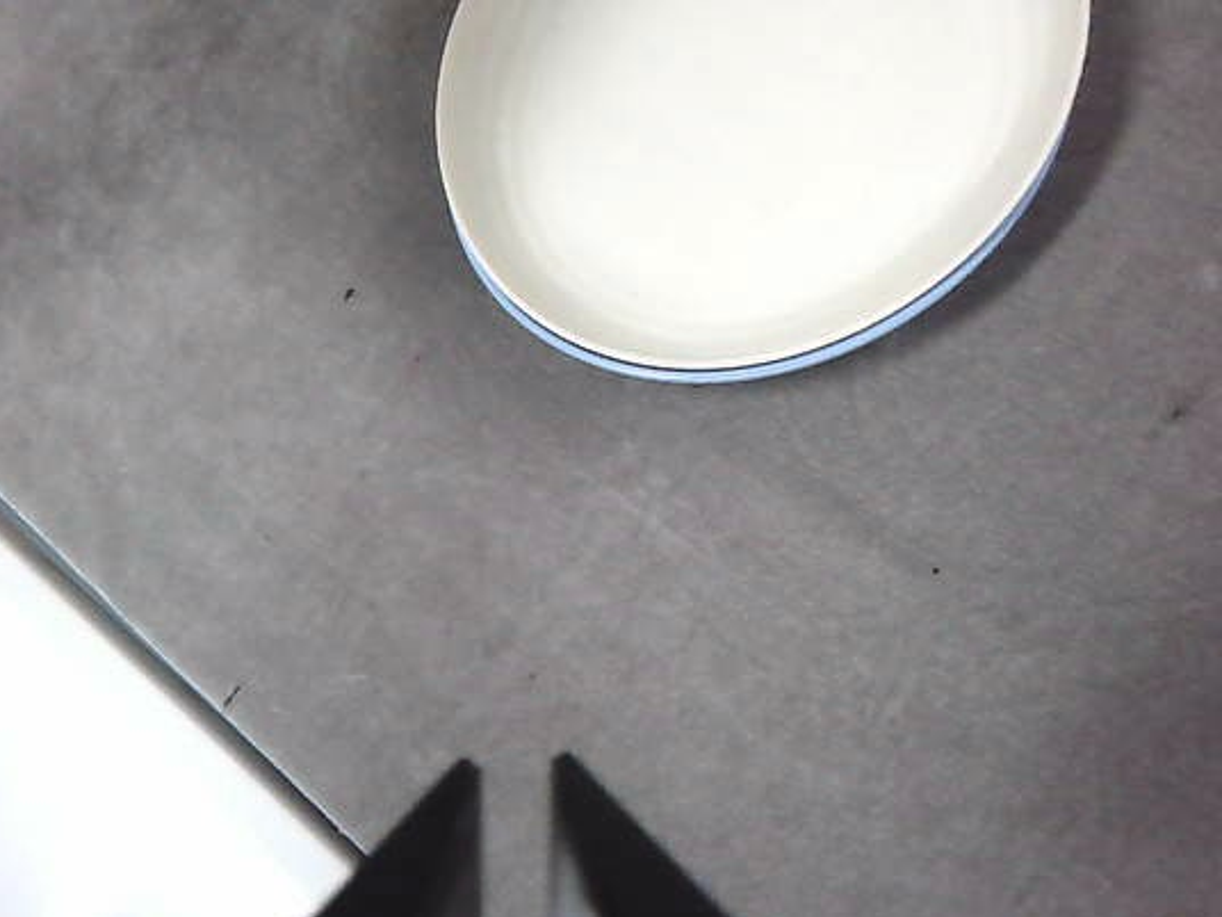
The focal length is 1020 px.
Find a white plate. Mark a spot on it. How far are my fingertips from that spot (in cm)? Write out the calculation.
Where the fingertips would meet: pixel (518, 791), depth ≈ 12.3 cm
White plate: pixel (767, 158), depth ≈ 34.2 cm
Ahead = object depth - fingertip depth = 34.2 - 12.3 = 21.9 cm
Right of the fingertips ≈ 8.4 cm
Down from the fingertips ≈ -15.7 cm
Straight-line distance = √(ahead² + right² + down²) = √(21.9² + 8.4² + (-15.7)²) = 28.2 cm
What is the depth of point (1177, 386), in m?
0.29
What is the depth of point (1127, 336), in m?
0.30
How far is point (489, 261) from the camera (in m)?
0.35
